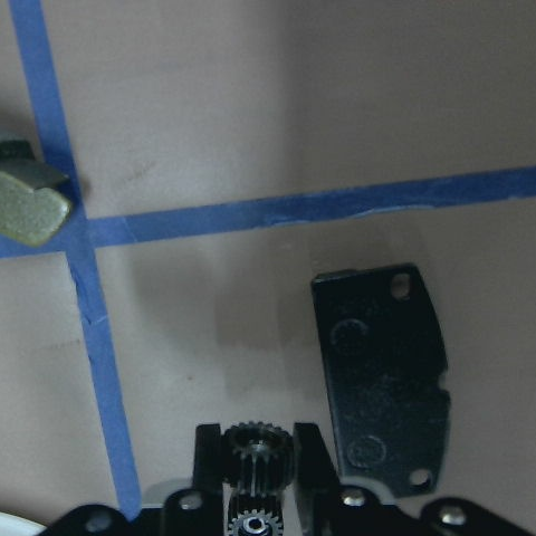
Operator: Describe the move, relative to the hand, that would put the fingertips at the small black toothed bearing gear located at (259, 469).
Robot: Right: 0.001 m, down: 0.003 m and back: 0.003 m
